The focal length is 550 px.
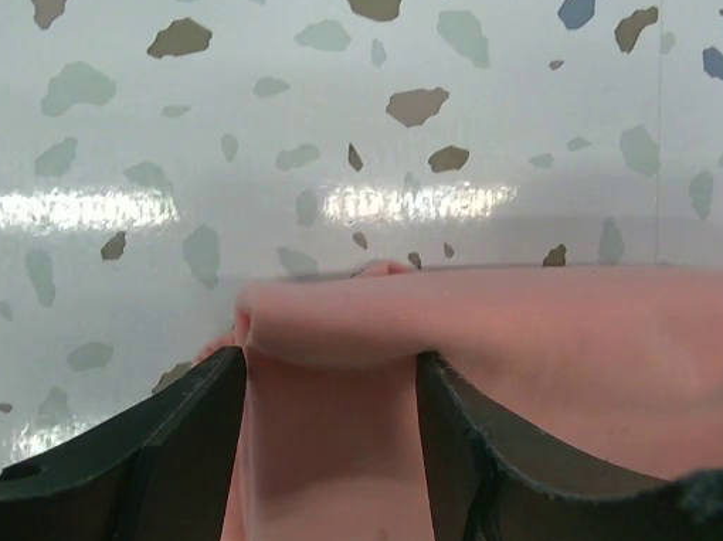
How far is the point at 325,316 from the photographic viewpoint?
14.8cm

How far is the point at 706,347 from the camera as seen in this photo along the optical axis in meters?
0.158

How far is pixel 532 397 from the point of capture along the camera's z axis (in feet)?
0.520

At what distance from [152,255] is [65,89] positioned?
0.184ft

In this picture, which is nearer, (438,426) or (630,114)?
(438,426)

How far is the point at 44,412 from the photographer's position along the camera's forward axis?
17.2cm

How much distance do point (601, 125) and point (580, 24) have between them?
0.035m

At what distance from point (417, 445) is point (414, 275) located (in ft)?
0.163

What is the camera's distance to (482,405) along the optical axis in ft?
0.333

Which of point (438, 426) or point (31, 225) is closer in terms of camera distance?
point (438, 426)

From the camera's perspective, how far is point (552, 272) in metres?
0.161

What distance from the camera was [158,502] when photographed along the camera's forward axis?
0.269ft

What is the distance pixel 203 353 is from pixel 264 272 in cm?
3.2

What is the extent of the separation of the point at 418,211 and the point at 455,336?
52 millimetres

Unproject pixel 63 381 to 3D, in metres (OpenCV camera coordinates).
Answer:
(-0.094, 0.035, 0.173)

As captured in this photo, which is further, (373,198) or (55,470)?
(373,198)

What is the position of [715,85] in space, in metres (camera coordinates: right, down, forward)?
(0.126, -0.066, 0.196)

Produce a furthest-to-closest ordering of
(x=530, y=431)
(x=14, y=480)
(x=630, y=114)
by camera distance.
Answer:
(x=630, y=114) > (x=530, y=431) > (x=14, y=480)

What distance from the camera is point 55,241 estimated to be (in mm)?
169

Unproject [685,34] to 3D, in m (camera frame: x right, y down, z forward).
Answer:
(0.114, -0.083, 0.192)

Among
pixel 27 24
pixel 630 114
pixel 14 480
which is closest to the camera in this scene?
pixel 14 480

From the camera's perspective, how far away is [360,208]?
7.14 inches

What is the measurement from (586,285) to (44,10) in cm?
17.9
